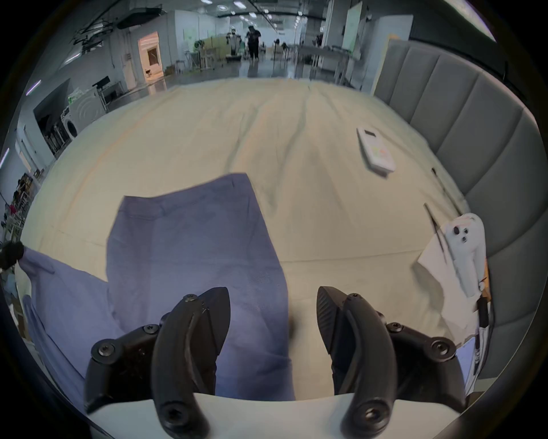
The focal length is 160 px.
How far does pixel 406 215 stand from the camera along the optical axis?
0.575ft

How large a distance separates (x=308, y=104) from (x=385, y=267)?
0.388 metres

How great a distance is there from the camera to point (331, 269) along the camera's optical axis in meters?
0.139

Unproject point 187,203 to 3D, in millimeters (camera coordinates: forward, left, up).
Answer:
(162, 96, 18)

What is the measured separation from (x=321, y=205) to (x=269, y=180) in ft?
0.217

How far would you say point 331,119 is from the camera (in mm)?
295

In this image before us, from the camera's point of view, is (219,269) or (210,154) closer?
(219,269)

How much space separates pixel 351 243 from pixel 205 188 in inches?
6.74

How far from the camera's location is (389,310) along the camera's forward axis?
0.381 feet

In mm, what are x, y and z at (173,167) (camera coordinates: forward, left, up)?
(196, 145, 75)

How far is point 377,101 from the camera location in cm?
45.8

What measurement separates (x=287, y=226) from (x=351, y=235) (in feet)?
0.225

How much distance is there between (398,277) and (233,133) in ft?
1.004

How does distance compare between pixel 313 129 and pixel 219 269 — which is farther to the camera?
pixel 313 129

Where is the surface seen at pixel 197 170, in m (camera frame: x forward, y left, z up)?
(0.194, 0.102, 0.065)

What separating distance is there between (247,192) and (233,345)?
15.0cm

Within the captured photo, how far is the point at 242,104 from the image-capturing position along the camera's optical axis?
31.5cm

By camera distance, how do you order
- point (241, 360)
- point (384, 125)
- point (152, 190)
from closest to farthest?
point (241, 360)
point (152, 190)
point (384, 125)

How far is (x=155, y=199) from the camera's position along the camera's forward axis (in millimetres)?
165

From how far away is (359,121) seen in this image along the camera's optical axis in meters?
0.307

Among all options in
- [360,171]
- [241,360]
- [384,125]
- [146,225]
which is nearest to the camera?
[241,360]

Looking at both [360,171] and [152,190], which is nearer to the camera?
[152,190]

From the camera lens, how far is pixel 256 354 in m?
0.099
